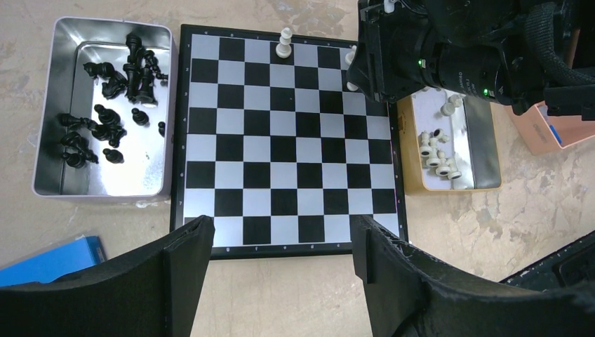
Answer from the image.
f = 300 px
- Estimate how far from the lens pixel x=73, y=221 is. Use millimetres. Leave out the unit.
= 319
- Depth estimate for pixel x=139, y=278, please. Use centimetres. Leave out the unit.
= 7.8
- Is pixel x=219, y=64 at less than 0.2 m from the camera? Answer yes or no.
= no
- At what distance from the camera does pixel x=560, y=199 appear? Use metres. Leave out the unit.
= 0.455
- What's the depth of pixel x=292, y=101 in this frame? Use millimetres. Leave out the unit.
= 378
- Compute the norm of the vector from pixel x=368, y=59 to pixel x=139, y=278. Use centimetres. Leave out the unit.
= 27.2
